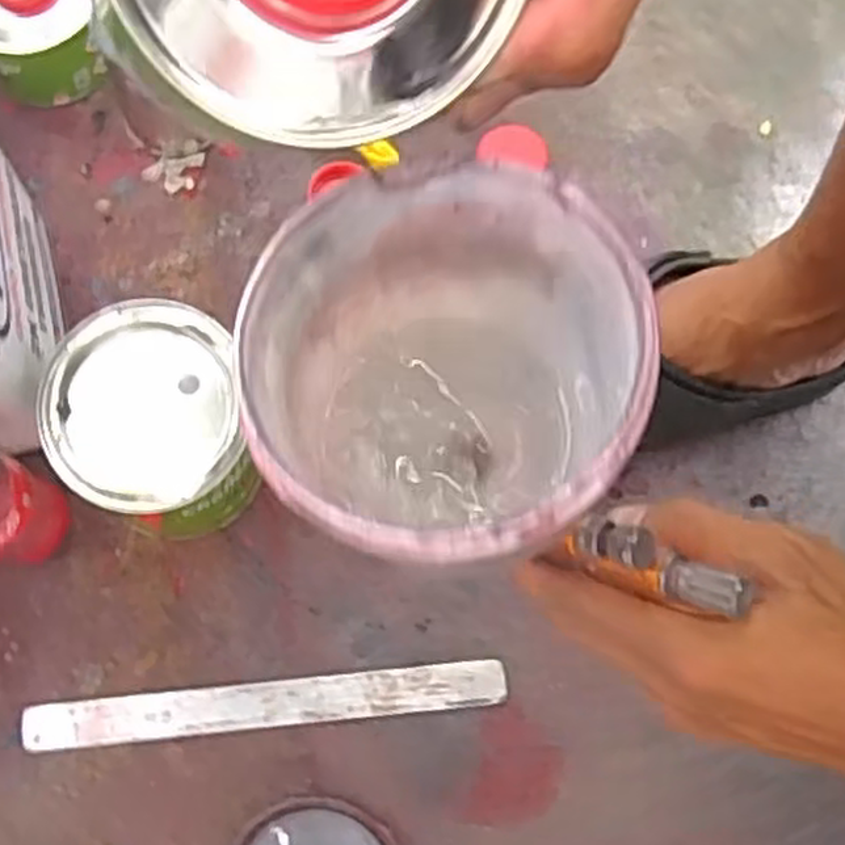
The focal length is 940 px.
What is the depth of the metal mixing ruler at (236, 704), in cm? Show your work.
Edge pixels: (21, 729), (505, 680)
Real span ~ 28.7 cm
Span in pixels = sqrt((505 - 21)**2 + (729 - 680)**2) = 486 px
Distance from the camera = focal length * real span / span in pixels = 940 * 28.7 / 486 = 55.5 cm
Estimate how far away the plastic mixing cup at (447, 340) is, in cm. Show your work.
Edge pixels: (233, 364), (659, 364)
Real span ~ 12.1 cm
Span in pixels = 659 - 233 = 426 px
Distance from the camera = focal length * real span / span in pixels = 940 * 12.1 / 426 = 26.7 cm
